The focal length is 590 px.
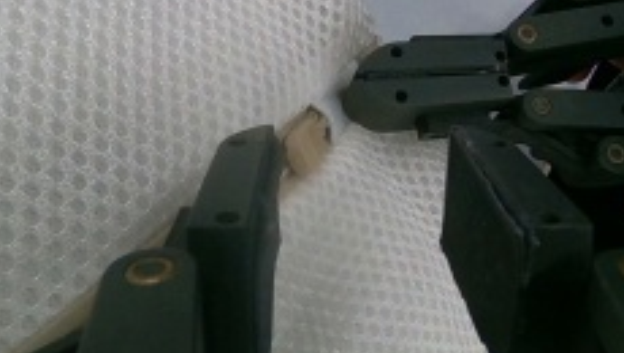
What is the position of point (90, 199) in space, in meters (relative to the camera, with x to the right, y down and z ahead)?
(-0.040, 0.004, 0.107)

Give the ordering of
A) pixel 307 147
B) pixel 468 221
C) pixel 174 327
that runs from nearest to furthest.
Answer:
pixel 174 327 → pixel 468 221 → pixel 307 147

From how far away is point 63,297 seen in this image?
3.73 inches

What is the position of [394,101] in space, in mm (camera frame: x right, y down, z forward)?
(20, -19, 145)

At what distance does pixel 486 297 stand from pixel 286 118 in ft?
0.24

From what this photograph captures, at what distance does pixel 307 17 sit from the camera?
5.95 inches

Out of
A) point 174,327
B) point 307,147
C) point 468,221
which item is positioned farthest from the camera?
point 307,147

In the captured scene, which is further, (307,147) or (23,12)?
(307,147)

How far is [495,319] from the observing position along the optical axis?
84 millimetres

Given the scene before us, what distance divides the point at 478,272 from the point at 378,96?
65 millimetres

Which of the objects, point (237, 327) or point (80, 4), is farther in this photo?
point (80, 4)

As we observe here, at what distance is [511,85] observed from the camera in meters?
0.15

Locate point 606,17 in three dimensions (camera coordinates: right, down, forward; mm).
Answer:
(77, -42, 153)

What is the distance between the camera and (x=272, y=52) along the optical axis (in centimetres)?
14.1

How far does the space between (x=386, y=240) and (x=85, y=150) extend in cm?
8.0

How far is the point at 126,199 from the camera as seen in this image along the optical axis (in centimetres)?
11.1

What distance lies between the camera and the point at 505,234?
0.08 metres

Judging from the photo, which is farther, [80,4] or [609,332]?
[80,4]

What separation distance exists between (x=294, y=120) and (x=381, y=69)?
2.5 centimetres

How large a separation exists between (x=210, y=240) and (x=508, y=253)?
0.04m

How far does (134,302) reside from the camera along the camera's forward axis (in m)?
0.06

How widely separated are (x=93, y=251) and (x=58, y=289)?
0.039 feet

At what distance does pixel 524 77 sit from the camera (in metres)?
0.16
